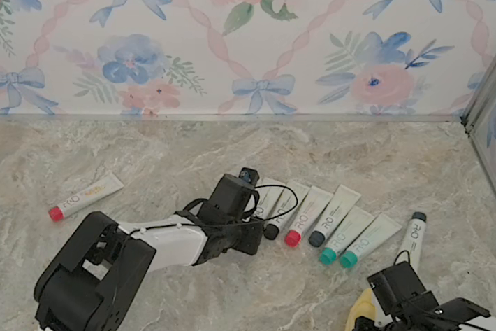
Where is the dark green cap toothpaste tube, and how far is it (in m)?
(345, 197), 1.090 m
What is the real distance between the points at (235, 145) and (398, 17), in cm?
42.8
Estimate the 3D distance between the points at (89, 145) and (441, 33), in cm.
79.4
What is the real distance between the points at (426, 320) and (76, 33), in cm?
84.2
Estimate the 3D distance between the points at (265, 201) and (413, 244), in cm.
29.3
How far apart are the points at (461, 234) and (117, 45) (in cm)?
80.1
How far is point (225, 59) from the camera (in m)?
1.146
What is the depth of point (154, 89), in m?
1.207
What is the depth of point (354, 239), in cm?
101.5
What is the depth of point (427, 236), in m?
1.015
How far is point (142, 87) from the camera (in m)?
1.205
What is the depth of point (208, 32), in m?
1.090
